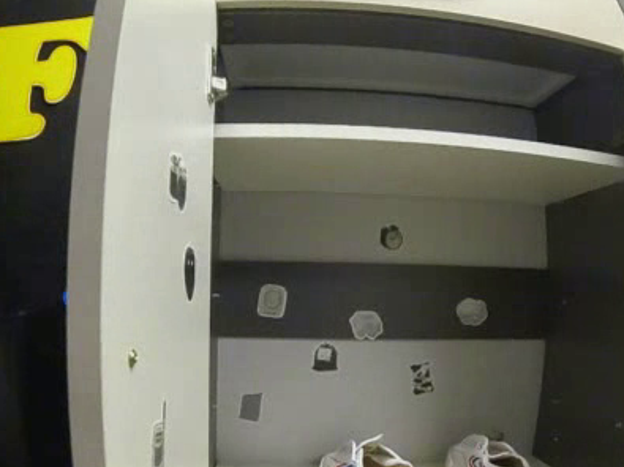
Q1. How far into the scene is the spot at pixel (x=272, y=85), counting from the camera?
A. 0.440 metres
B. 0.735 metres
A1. B. 0.735 metres

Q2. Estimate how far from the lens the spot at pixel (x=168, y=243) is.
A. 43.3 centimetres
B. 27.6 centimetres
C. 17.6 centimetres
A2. B. 27.6 centimetres

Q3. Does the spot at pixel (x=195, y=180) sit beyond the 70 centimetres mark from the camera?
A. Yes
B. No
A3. B. No

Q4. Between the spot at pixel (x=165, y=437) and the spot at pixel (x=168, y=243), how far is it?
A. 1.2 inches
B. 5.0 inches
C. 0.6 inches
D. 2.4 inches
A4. B. 5.0 inches

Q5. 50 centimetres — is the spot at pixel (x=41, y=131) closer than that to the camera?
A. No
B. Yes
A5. A. No

